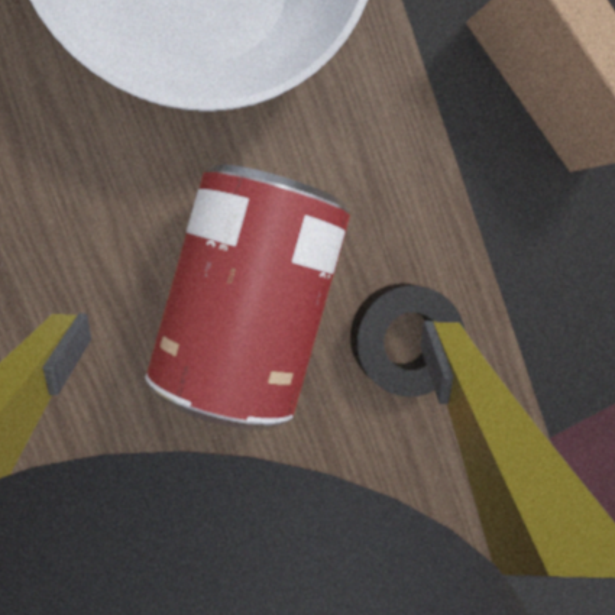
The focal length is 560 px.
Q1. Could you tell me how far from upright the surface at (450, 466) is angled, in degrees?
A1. 90

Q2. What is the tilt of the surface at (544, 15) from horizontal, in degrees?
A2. 90

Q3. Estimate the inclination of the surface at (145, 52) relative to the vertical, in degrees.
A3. 47

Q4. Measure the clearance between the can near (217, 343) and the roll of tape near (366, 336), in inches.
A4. 1.1

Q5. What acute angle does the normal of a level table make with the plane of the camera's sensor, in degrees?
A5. 79

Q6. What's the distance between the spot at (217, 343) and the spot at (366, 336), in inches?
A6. 3.8

